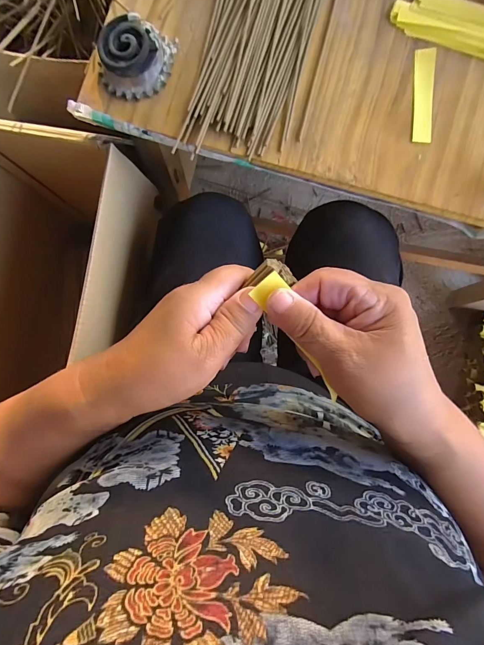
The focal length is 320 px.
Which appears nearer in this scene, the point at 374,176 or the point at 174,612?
the point at 174,612

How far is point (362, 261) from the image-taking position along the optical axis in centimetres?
37.1

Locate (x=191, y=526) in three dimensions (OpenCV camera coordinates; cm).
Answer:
(-2.4, 9.6, 14.8)

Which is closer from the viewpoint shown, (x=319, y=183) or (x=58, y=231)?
(x=319, y=183)

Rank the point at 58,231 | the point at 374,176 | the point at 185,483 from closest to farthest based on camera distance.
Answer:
the point at 185,483 → the point at 374,176 → the point at 58,231

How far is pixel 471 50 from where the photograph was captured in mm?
374

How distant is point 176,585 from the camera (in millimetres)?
125

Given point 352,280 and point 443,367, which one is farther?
point 443,367

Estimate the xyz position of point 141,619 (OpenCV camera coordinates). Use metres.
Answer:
(-0.036, 0.108, 0.114)

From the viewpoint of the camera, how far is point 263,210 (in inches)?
32.11

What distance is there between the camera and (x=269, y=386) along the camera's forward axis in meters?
0.330

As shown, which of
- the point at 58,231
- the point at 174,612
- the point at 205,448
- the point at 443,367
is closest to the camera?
the point at 174,612

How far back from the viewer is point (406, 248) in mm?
613

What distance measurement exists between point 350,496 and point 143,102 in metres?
0.453

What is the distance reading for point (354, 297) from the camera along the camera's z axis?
0.174m

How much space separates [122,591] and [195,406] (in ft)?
0.402

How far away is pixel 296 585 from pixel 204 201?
387mm

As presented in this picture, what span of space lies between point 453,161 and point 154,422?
0.419 metres

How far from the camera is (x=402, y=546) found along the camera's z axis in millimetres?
156

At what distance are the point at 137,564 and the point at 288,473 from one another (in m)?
0.087

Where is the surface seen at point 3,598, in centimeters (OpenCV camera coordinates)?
(-9.1, 10.5, 11.9)

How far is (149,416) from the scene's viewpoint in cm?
21.5

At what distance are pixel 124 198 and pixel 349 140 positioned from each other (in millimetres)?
293
